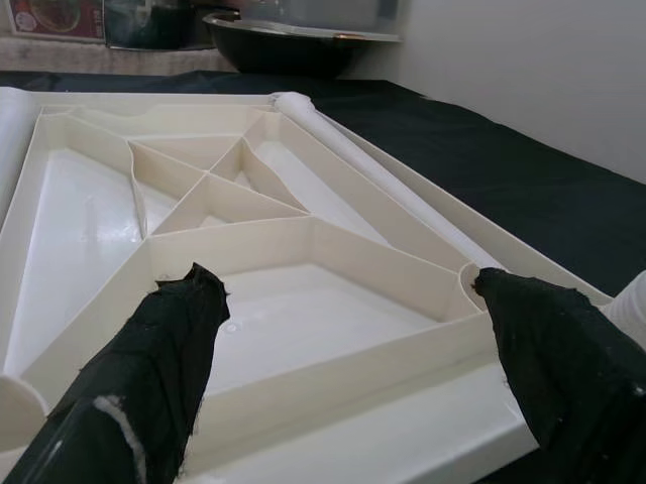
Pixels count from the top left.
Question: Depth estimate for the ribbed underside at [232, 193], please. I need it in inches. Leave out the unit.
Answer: 11.8

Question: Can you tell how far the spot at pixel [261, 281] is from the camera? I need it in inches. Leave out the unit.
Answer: 9.8

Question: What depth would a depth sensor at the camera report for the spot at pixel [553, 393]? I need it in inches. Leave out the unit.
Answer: 2.9

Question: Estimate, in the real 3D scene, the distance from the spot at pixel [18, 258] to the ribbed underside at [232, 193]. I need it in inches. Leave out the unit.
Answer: 5.3

